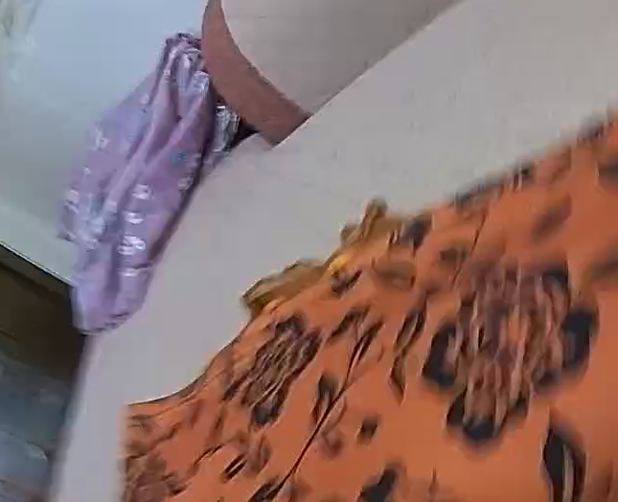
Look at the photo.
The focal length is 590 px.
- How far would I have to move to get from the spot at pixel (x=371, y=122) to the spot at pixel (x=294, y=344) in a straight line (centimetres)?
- 25.3 centimetres.
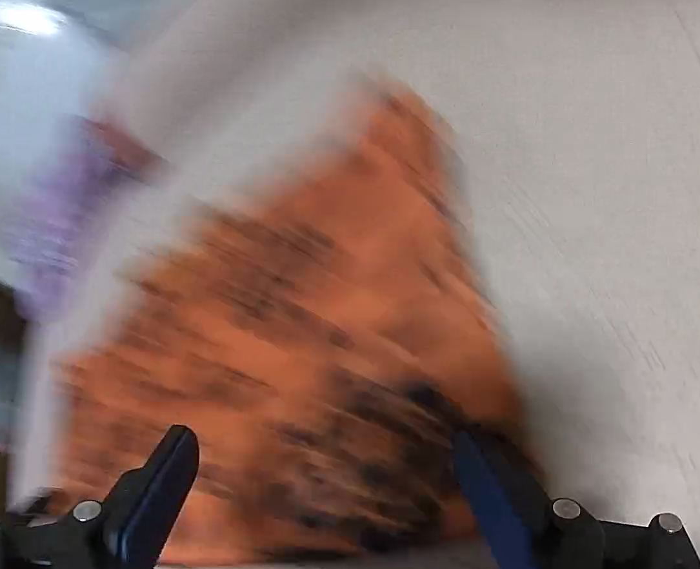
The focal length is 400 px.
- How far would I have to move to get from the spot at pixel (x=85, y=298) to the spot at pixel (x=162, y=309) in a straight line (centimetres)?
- 41.9 centimetres.
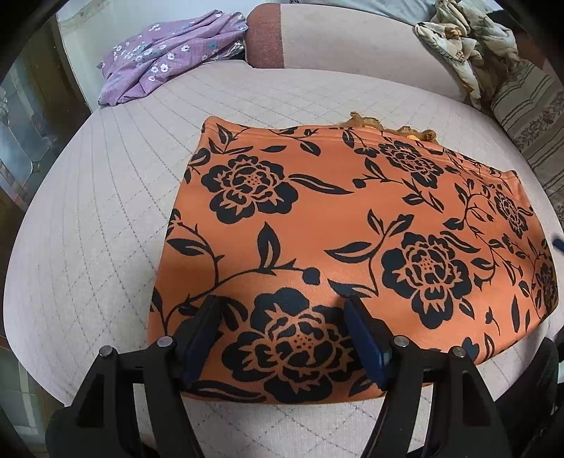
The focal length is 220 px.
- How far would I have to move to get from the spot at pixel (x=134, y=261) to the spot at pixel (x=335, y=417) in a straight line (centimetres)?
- 19.2 centimetres.
